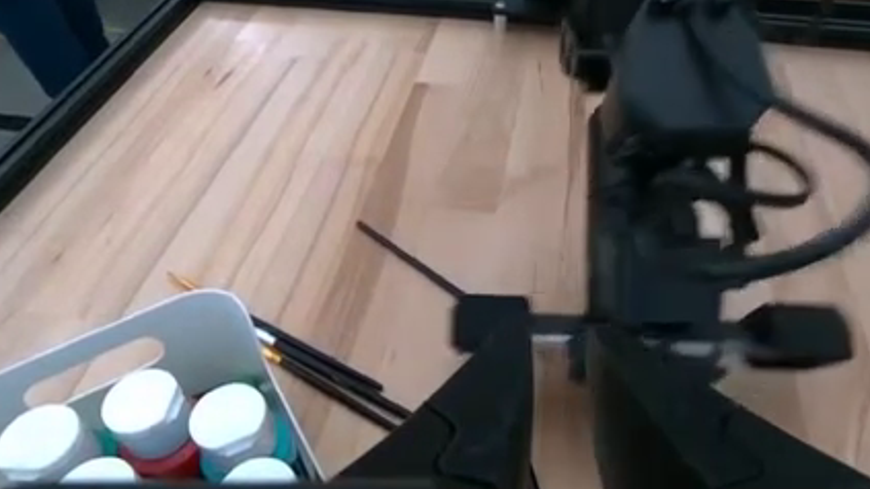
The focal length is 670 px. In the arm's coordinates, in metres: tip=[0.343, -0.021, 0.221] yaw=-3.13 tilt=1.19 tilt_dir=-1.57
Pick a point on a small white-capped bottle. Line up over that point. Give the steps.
Small white-capped bottle: pixel (46, 444)
Going straight down, the gripper lands: below the image
Offset right in the image ≈ -0.165 m
Offset up in the image ≈ 0.054 m
Image right, in the arm's axes = (cos(yaw), sin(yaw)) = (cos(-3.13), sin(-3.13)) = (-1.000, -0.012)
Image up, in the arm's axes = (-sin(yaw), cos(yaw)) = (0.012, -1.000)
Move = offset right × image right + offset up × image up = -0.165 × (-1.000, -0.012) + 0.054 × (0.012, -1.000) = (0.166, -0.052) m
New position = tip + move = (0.343, -0.021) + (0.166, -0.052) = (0.509, -0.073) m
Length of the move = √(0.166² + (-0.052)²) = 0.174 m
Lined up to begin with (within 0.02 m)? 0.174 ≥ 0.02, so no
